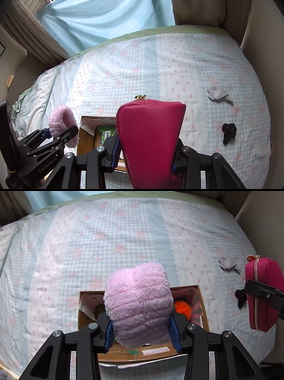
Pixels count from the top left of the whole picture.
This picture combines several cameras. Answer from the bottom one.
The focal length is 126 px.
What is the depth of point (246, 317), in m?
0.36
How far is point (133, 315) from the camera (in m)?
0.08
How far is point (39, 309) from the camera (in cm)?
33.7
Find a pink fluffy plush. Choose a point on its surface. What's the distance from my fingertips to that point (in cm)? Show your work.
Where the fingertips would meet: at (143, 303), depth: about 13.1 cm
Pink fluffy plush: at (139, 302), depth: about 8.2 cm
Forward = object depth - fingertip depth = 8.2 - 13.1 = -4.9 cm
Right of the fingertips: about -0.3 cm
Down from the fingertips: about -1.3 cm
Total distance = sqrt(forward^2 + right^2 + down^2) = sqrt((-4.9)^2 + (-0.3)^2 + (-1.3)^2) = 5.1 cm
